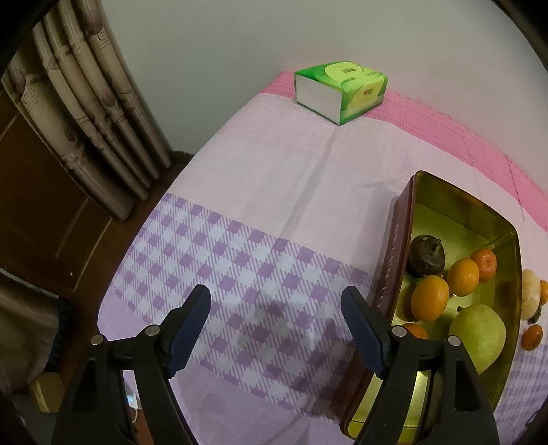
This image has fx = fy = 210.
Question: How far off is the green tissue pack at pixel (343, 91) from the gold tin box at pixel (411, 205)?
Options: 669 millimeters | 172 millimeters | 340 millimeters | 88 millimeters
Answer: 172 millimeters

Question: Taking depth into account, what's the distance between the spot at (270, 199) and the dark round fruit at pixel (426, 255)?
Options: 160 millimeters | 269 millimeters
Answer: 160 millimeters

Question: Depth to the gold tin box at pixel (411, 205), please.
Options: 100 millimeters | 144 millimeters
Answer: 144 millimeters

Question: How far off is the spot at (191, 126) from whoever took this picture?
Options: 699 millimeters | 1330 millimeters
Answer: 699 millimeters

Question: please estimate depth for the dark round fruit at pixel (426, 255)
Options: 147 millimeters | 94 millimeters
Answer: 147 millimeters

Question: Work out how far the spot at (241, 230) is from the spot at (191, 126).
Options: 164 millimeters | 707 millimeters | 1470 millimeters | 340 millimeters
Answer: 707 millimeters

